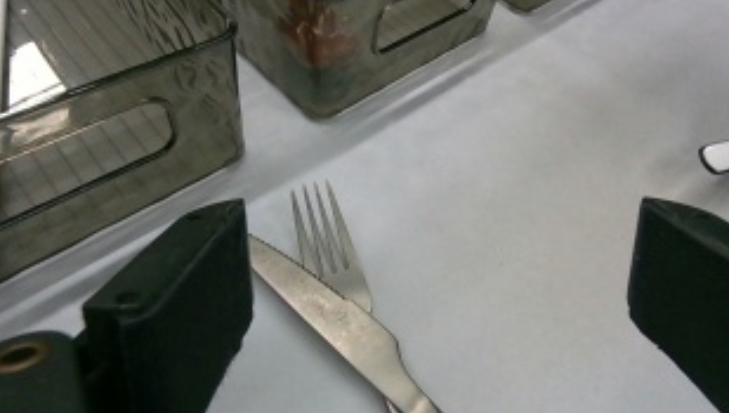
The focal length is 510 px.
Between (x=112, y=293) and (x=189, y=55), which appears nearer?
(x=112, y=293)

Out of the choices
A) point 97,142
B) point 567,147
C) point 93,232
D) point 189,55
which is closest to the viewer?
point 189,55

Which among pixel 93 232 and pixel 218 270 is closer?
pixel 218 270

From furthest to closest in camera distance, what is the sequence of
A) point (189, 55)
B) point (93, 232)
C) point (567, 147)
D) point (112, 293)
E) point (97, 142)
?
1. point (567, 147)
2. point (97, 142)
3. point (93, 232)
4. point (189, 55)
5. point (112, 293)

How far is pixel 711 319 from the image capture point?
7.4 centimetres

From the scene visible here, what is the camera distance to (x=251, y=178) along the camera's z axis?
9.91 inches

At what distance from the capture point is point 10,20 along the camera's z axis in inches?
11.51

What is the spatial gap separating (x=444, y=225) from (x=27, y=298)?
0.177 metres

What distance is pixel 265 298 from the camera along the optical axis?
219mm

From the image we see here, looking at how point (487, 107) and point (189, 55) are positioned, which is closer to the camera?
point (189, 55)

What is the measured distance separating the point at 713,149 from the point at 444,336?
0.594 feet

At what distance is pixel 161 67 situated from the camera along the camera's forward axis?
183mm

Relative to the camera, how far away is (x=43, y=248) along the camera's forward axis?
210 mm

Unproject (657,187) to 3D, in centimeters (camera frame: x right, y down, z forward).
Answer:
(16.5, -1.1, 27.7)

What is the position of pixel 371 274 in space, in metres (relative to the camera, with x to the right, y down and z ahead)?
(0.004, 0.030, 0.230)

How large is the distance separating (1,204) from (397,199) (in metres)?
0.173

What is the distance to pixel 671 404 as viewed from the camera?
0.686ft

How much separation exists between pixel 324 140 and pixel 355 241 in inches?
2.45

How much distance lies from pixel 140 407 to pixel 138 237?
0.175m

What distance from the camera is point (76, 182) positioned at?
238 mm

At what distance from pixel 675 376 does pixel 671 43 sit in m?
0.259

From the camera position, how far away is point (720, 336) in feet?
0.239

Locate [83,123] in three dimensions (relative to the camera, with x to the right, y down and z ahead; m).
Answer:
(-0.095, -0.028, 0.179)
